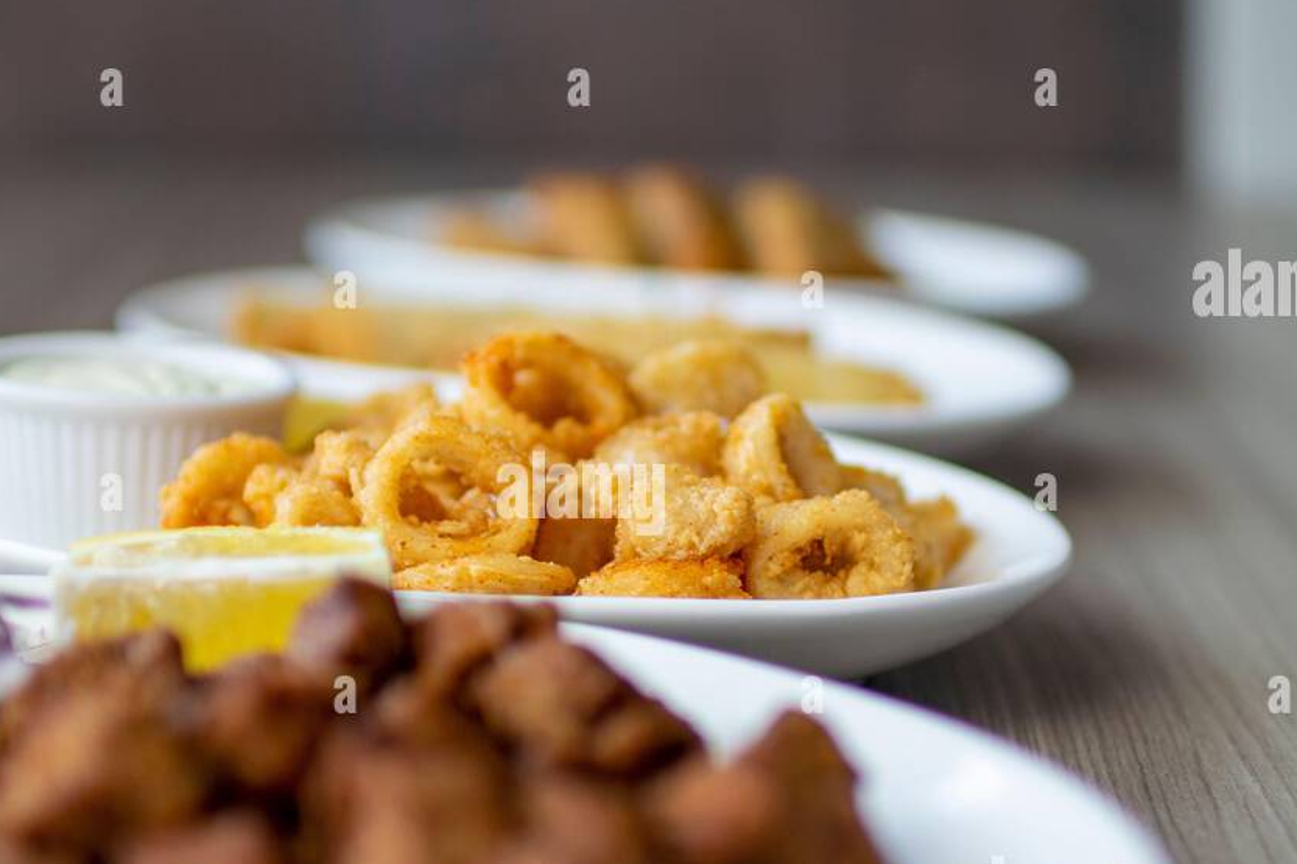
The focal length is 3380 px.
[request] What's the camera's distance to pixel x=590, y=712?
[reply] 525mm
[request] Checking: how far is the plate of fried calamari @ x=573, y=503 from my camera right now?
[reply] 684mm
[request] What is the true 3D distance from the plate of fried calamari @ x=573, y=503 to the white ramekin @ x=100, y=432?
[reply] 120mm
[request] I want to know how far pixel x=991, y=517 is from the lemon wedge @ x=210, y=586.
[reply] 219mm
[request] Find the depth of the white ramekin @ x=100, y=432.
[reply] 741mm
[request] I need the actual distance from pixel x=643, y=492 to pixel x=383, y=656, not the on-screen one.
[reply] 140mm
